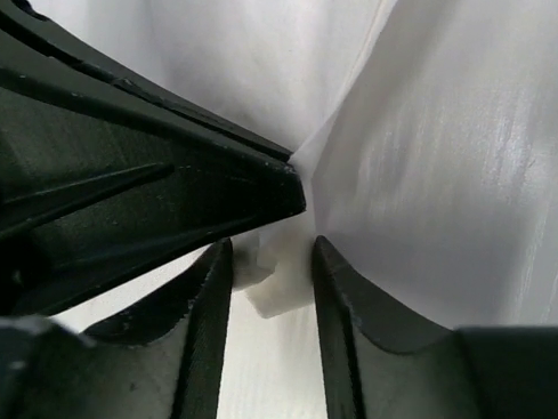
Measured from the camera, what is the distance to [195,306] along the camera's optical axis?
0.298 feet

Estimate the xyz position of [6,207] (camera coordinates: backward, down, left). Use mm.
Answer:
(-104, -1, 64)

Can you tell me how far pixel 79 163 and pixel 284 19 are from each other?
8.5 cm

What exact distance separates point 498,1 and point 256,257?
0.10 meters

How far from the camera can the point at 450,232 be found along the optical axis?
0.413ft

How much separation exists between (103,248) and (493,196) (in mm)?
103

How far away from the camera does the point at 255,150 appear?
0.12 meters

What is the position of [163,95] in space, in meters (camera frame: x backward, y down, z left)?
(-0.111, -0.029, 0.029)

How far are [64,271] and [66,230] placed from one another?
0.01 meters

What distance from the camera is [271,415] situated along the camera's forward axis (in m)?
0.17

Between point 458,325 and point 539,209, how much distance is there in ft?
0.13

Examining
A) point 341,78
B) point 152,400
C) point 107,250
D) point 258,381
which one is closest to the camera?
point 152,400

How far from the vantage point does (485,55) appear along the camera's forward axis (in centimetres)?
11.5

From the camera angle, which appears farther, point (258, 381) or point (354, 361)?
point (258, 381)

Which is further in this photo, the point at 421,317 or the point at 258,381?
the point at 258,381

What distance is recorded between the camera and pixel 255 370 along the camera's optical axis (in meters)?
0.17

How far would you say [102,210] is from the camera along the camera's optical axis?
108mm

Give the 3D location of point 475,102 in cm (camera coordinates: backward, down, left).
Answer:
(-11.8, -2.9, -5.2)

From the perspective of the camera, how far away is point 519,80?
111 millimetres

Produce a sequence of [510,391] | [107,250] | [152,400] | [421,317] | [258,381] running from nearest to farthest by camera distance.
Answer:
[510,391] → [152,400] → [421,317] → [107,250] → [258,381]

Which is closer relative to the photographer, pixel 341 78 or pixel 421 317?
pixel 421 317

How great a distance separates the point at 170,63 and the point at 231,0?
0.04 meters

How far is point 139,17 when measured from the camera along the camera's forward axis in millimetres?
187
